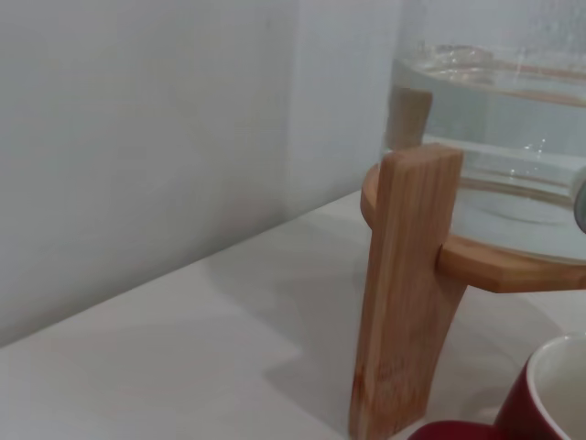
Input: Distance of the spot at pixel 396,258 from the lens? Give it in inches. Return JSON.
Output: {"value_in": 8.8}
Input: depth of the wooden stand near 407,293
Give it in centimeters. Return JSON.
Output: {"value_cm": 23.5}
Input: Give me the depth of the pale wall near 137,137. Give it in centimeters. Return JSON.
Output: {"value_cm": 34.9}
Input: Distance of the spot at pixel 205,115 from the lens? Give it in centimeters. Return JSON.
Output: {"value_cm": 38.4}
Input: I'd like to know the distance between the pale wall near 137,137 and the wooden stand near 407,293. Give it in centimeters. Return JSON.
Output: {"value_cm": 20.2}
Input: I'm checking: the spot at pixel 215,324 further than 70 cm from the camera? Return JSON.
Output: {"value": false}
